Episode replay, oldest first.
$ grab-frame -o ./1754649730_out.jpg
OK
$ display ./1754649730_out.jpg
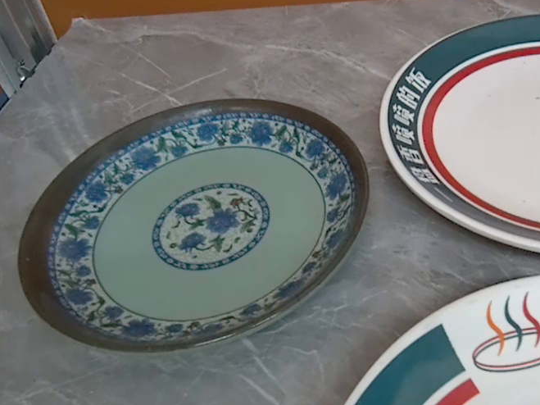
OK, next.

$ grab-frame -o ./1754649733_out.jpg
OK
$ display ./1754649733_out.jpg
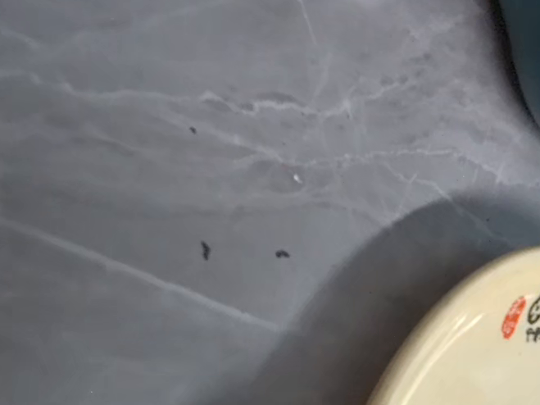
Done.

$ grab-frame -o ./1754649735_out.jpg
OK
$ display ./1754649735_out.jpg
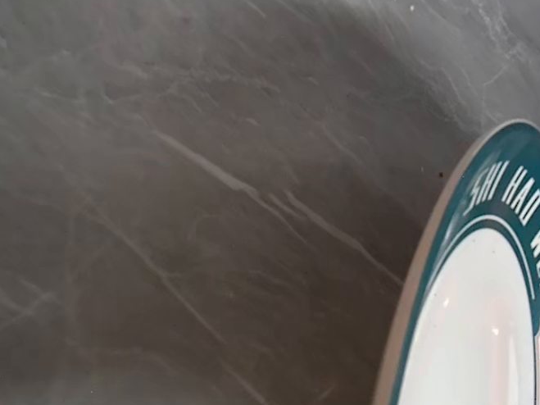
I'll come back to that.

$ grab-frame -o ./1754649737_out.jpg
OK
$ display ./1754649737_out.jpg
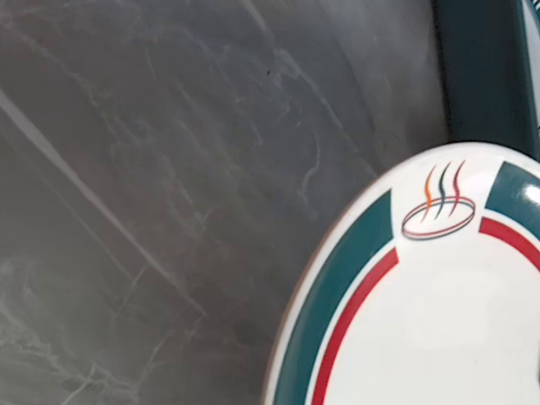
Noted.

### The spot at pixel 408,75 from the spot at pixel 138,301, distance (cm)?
~23.6 centimeters

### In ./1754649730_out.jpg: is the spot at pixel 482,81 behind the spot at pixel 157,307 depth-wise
yes

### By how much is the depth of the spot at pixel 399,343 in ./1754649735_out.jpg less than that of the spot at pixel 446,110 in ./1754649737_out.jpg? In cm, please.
30.7 centimeters

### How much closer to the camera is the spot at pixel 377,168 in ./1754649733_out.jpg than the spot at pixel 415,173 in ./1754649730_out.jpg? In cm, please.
10.8 centimeters

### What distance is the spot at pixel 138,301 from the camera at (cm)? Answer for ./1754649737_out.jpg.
~22.7 centimeters

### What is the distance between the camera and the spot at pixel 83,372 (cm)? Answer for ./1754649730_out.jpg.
~22.1 centimeters

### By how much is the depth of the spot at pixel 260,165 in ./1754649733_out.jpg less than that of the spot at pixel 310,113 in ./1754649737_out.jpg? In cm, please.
18.9 centimeters

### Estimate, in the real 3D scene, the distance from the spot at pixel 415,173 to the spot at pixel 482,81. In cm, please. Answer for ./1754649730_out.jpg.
~9.3 centimeters

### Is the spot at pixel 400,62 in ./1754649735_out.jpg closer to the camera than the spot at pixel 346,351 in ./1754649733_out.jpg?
no

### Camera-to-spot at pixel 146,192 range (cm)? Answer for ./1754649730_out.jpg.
~29.1 centimeters

